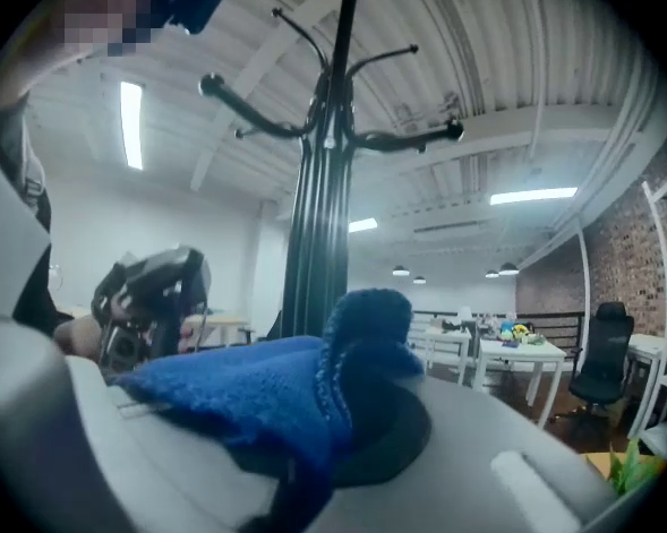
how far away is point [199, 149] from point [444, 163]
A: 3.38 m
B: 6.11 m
A
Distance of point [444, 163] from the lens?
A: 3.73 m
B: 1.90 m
B
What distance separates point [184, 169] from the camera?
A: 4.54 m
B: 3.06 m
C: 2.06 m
C
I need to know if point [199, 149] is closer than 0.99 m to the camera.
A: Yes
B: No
B
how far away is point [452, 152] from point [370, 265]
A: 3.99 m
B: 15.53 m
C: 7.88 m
A
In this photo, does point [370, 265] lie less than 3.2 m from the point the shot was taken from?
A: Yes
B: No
B
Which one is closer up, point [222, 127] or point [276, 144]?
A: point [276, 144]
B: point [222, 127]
B
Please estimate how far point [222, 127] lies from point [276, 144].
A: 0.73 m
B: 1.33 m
A
